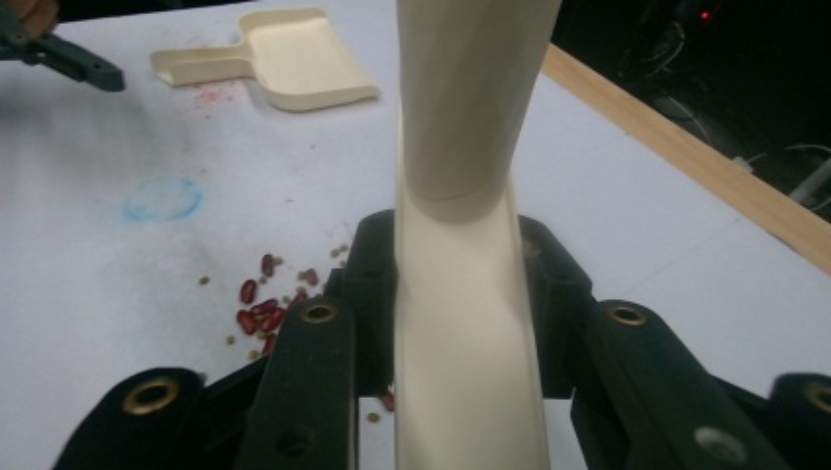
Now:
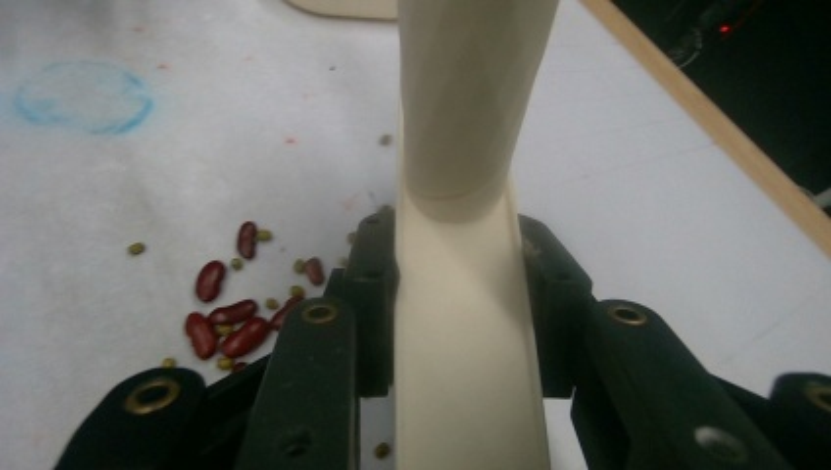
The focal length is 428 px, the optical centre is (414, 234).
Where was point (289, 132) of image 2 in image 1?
[287, 195]
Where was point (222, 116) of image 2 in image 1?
[244, 193]
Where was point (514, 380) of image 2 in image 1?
moved
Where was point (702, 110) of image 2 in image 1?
[626, 108]
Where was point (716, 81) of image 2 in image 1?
[709, 64]
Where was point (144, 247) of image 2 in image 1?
[207, 279]
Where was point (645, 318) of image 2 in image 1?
on the gripper
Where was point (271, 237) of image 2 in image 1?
[282, 261]
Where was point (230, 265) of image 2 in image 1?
[258, 280]
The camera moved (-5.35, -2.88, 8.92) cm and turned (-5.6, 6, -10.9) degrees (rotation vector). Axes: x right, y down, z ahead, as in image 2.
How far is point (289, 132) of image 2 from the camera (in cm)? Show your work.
Match in image 1: (287, 195)
Lens distortion: small
Without the rotation = (287, 195) rotated by (5.6, -6, 10.9) degrees = (249, 121)
Disparity in x = 249 - 289 = -40 px
Pixels from centre = 249 - 414 = -165 px
Depth = (focal length * move right - pixels from centre * move ahead) / disparity = (428 * (-5.35) - (-165) * 8.92) / (-40) = (-2289.8 - (-1471.8)) / (-40) = -818 / (-40) = 20.4 cm
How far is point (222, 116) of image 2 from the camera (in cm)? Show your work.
Match in image 1: (244, 193)
Lens distortion: small
Without the rotation = (244, 193) rotated by (5.6, -6, 10.9) degrees = (202, 109)
Disparity in x = 202 - 222 = -20 px
Pixels from centre = 202 - 414 = -212 px
Depth = (focal length * move right - pixels from centre * move ahead) / disparity = (428 * (-5.35) - (-212) * 8.92) / (-20) = (-2289.8 - (-1891.04)) / (-20) = -398.76 / (-20) = 19.9 cm
